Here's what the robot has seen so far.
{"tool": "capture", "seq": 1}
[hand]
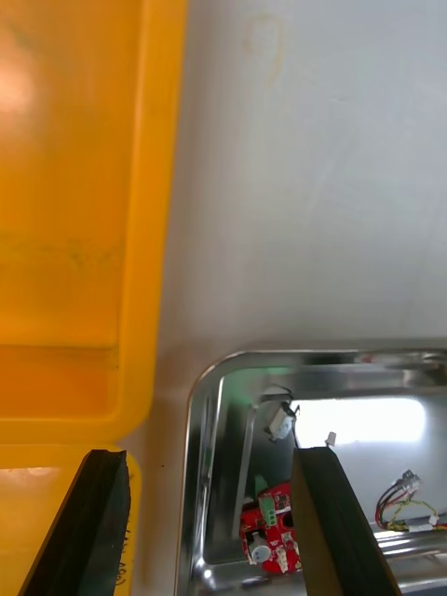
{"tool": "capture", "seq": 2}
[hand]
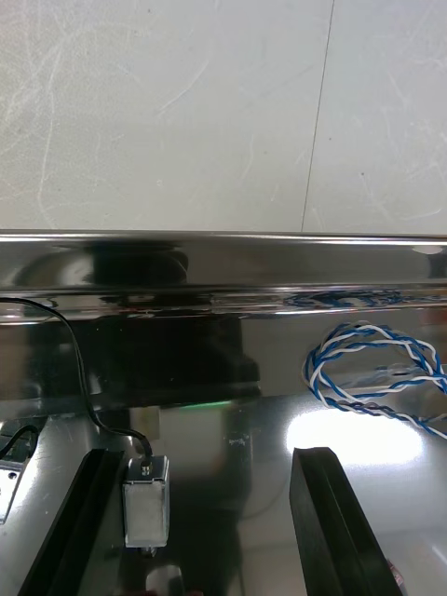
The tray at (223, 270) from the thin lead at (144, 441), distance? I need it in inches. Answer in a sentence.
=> From the tray at (223, 270) to the thin lead at (144, 441) it is 3 inches.
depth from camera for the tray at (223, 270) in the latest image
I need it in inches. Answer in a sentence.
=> The estimated depth of the tray at (223, 270) in the latest image from the camera is 3 inches.
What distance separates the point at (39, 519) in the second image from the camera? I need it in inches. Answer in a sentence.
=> The distance from the camera to the point at (39, 519) in the second image is 5 inches.
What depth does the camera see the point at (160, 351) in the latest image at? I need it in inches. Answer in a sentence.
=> The point at (160, 351) in the latest image is at a depth of 4 inches.
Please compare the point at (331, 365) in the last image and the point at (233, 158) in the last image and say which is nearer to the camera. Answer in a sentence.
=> Of the point at (331, 365) in the last image and the point at (233, 158) in the last image, the shallower in depth is the point at (233, 158) in the last image.
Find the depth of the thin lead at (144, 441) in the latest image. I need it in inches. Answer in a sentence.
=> The camera is separated from the thin lead at (144, 441) in the latest image by 5 inches.
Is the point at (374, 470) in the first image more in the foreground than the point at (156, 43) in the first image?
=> No.
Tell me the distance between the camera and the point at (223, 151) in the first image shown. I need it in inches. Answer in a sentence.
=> The point at (223, 151) in the first image shown sits 9 inches from the camera.
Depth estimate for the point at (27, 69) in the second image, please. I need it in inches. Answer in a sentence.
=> Looking through the camera, the point at (27, 69) in the second image is about 4 inches away.
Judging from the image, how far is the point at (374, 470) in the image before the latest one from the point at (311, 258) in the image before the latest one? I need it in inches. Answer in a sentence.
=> The distance of the point at (374, 470) in the image before the latest one from the point at (311, 258) in the image before the latest one is about 8 inches.
